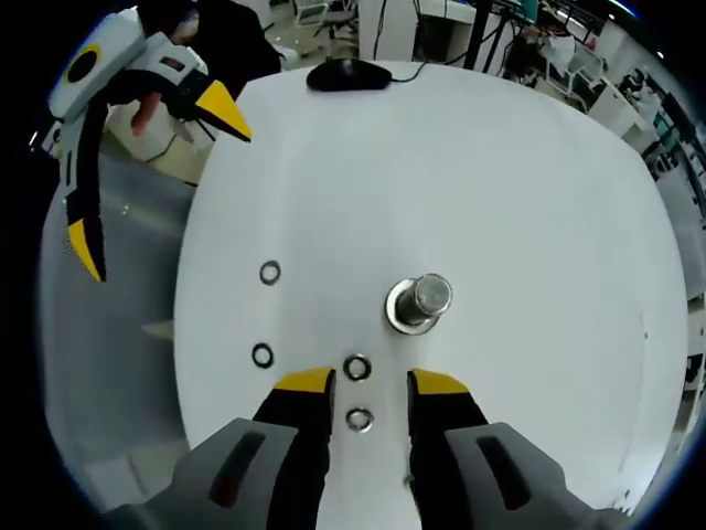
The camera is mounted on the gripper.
how far between the bolt at (418, 301) and the washer at (359, 417)
Tell me briefly.
Close to 10.2 centimeters.
How far into the scene is the spot at (212, 257), counting from the camera? Answer in a sentence.
I'd say 17.7 centimeters.
Which is nearer to us in this shot, the bolt at (418, 301) or the spot at (360, 265)? Answer in a sentence.
The bolt at (418, 301) is nearer.
Is the camera closer to the spot at (221, 161) than to the washer at (359, 417)? Yes or no?
no
is the spot at (214, 253) closer than 9 centimeters to the camera
Yes or no?
no
For this image, determine the depth of the spot at (223, 232). Tell me briefly.
Depth: 18.4 centimeters.
From this vantage point, how far off is the spot at (534, 382)? Tell me briefly.
About 13.6 centimeters from the camera.
